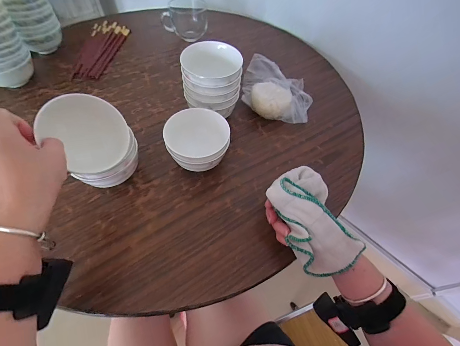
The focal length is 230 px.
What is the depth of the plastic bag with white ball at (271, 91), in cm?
50.9
